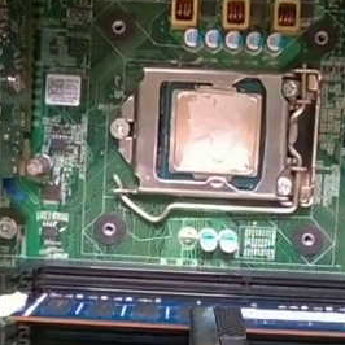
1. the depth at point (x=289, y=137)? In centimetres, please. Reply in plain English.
Measured from the camera, point (x=289, y=137) is 19 centimeters away.
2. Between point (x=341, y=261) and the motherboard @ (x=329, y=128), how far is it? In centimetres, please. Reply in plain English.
The segment joining the motherboard @ (x=329, y=128) and point (x=341, y=261) has a length of 5 centimeters.
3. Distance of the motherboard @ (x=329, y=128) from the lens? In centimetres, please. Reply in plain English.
From the look of it, the motherboard @ (x=329, y=128) is 19 centimeters from the camera.
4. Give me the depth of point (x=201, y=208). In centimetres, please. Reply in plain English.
Point (x=201, y=208) appears at a camera distance of 19 centimeters.
